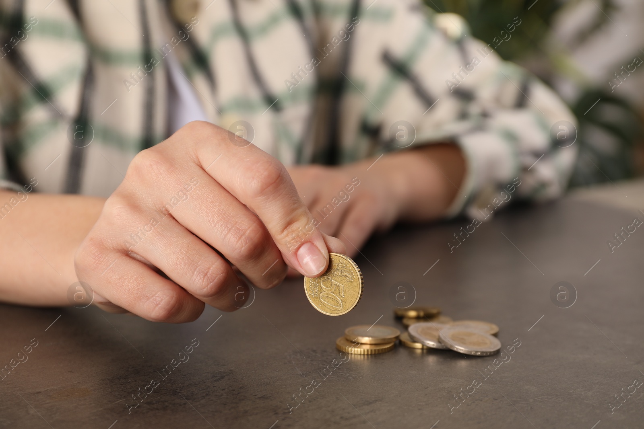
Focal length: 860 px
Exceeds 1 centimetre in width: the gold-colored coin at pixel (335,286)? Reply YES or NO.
YES.
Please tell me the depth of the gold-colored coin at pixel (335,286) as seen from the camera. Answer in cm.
Approximately 34.5 centimetres.
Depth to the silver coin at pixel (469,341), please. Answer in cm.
About 33.3 centimetres from the camera.
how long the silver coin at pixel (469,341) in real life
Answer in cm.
Best guess, 2.5 centimetres.
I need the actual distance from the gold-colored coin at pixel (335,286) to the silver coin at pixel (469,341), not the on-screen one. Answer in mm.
About 57 millimetres apart.
